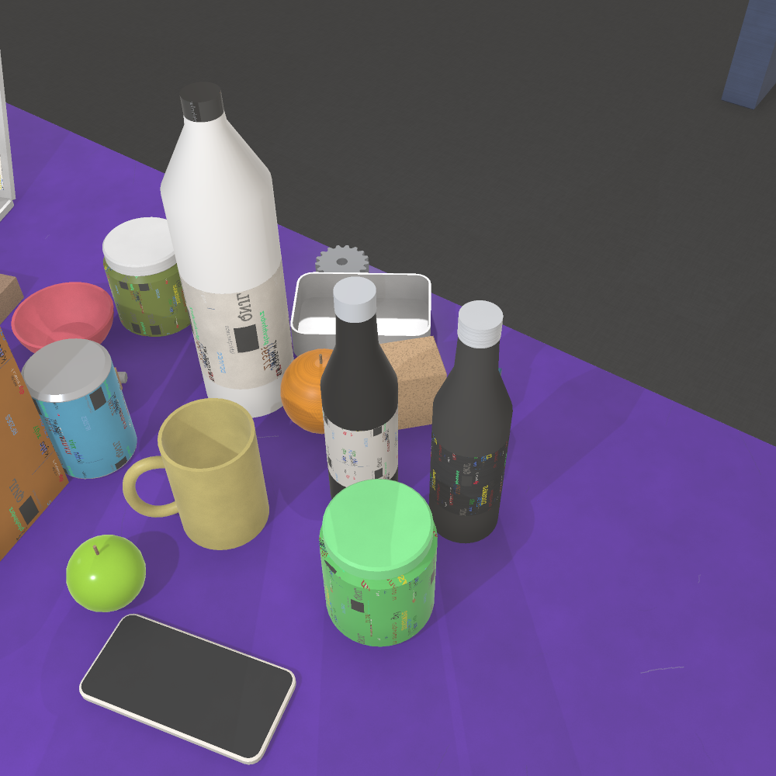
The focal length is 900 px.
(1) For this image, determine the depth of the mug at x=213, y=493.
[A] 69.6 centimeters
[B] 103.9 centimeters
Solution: A
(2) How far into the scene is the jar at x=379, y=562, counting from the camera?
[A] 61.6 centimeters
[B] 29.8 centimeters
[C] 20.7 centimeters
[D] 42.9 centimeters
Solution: A
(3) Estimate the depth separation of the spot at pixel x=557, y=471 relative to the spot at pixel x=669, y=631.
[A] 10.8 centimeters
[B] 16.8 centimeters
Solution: A
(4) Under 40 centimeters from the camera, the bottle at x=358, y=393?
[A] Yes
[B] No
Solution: B
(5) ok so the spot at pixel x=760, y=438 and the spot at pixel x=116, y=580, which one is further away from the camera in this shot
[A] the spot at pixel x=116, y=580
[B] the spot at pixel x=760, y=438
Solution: B
